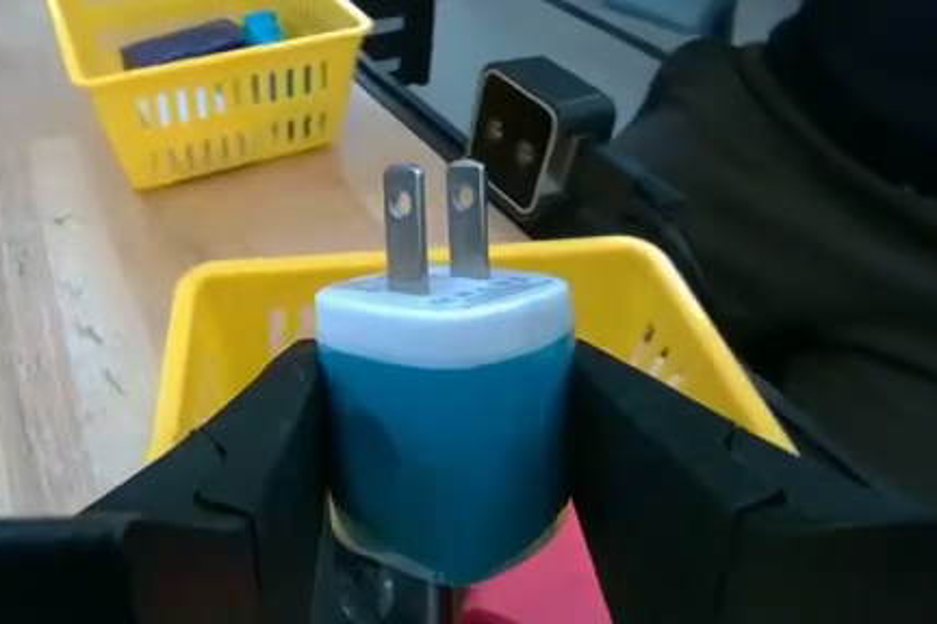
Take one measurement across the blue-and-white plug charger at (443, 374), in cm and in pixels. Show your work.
Actual span ≈ 3.0 cm
Edge pixels: (329, 382), (569, 366)
Apparent span = √((569 - 329)² + (382 - 366)²) = 241 px
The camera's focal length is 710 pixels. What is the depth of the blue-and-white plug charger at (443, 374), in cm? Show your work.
Distance from the camera = focal length · actual span / apparent span = 710 · 3.0 / 241 = 8.8 cm
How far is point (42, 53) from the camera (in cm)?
39.7
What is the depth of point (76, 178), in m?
0.300
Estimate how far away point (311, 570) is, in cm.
8.5
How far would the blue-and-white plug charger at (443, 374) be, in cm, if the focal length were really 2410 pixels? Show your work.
Distance from the camera = focal length · actual span / apparent span = 2410 · 3.0 / 241 = 30.0 cm
